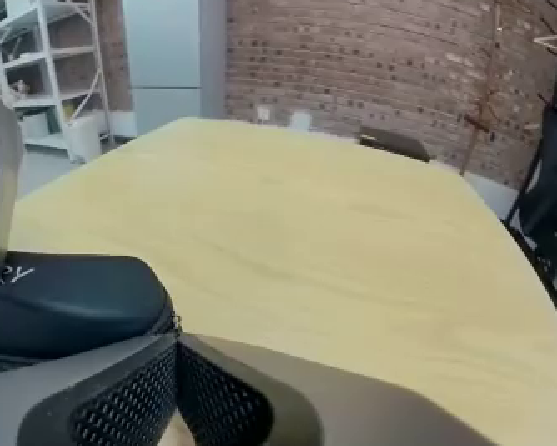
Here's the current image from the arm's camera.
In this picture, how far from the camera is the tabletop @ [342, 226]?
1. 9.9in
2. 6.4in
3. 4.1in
1.
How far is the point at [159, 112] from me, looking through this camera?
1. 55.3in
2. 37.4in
1.
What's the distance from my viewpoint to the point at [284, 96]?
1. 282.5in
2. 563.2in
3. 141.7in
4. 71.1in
4.
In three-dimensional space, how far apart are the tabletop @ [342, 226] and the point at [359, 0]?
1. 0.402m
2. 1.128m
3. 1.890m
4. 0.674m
3.
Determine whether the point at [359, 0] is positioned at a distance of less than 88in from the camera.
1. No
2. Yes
2.
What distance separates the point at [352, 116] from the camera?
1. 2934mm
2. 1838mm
2.
